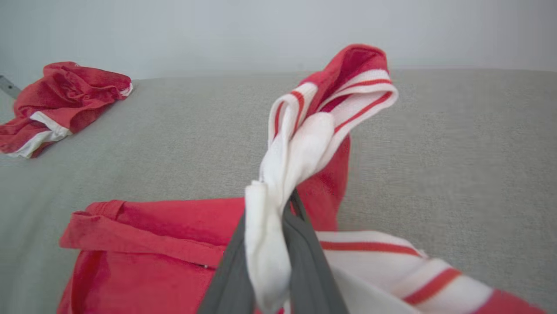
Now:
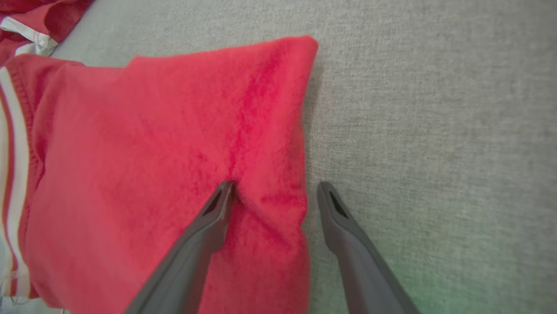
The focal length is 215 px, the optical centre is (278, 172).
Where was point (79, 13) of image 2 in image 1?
[95, 116]
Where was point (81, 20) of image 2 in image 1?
[97, 122]
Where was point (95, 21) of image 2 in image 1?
[113, 132]
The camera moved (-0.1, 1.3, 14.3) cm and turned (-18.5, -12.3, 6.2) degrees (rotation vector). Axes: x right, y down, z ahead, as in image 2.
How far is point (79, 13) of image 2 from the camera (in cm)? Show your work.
Same point in image 1: (95, 116)
Lens distortion: too large to triangulate
Depth ≈ 28.5 cm
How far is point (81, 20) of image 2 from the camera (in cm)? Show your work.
Same point in image 1: (97, 122)
Lens distortion: too large to triangulate
Depth ≈ 28.4 cm
